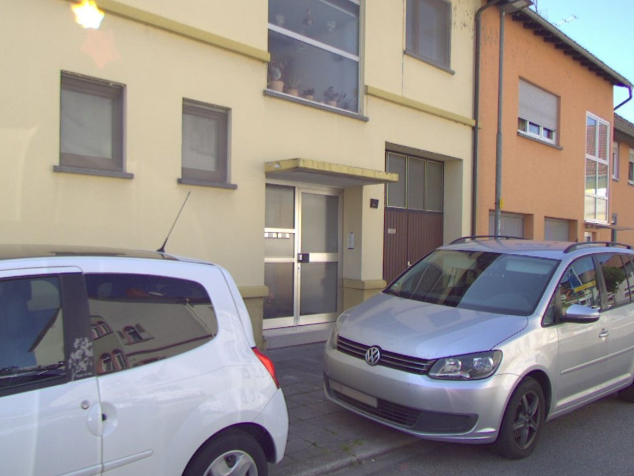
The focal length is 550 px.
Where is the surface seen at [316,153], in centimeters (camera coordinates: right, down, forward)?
(-2, -123, 832)

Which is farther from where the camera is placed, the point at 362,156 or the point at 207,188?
the point at 362,156

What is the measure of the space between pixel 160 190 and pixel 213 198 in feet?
2.57

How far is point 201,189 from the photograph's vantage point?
6789mm

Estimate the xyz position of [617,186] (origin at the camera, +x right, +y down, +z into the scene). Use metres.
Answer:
(11.30, -1.85, 22.30)

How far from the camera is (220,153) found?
7.17 metres

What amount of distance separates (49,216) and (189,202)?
176cm

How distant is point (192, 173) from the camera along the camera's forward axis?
267 inches

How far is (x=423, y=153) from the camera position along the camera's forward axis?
36.8 feet

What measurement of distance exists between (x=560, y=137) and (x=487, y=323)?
41.2 feet

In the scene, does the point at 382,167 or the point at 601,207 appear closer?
the point at 382,167

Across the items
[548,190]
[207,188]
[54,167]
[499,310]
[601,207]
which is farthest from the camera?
[601,207]

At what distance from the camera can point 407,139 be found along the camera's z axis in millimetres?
10061

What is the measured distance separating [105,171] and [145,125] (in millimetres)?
807

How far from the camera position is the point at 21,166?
5.19 meters

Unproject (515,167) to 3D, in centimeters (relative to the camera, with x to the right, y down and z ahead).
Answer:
(453, -157, 1330)

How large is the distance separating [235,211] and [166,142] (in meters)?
1.31

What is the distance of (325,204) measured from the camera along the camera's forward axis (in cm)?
990

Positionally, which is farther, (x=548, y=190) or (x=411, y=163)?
(x=548, y=190)

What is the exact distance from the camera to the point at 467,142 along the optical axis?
11.6 metres

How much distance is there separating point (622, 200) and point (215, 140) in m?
20.4

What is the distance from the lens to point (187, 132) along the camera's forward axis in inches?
264

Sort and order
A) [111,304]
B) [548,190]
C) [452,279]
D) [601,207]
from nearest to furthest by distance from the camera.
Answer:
[111,304] → [452,279] → [548,190] → [601,207]
